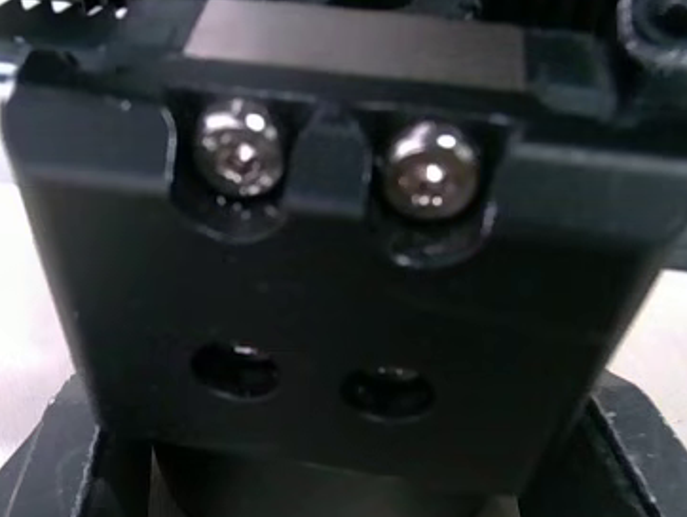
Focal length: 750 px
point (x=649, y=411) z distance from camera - 73 mm.
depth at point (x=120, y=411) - 60 mm.
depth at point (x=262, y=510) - 73 mm.
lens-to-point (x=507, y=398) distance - 56 mm.
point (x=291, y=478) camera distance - 71 mm.
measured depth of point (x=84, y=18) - 58 mm.
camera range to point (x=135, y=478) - 72 mm.
